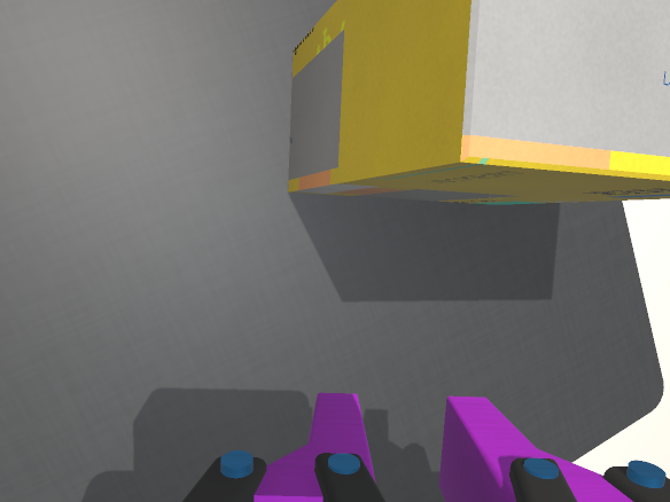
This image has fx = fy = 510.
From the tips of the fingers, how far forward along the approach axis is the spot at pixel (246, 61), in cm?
7.1 cm.
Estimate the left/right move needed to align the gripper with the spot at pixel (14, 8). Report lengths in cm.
9.7 cm to the left to line up with the spot at pixel (14, 8).
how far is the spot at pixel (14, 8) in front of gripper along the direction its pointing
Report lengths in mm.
53 mm along the approach axis.
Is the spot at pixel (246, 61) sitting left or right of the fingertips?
Easy: left.
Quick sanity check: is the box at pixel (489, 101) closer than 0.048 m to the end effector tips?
No.
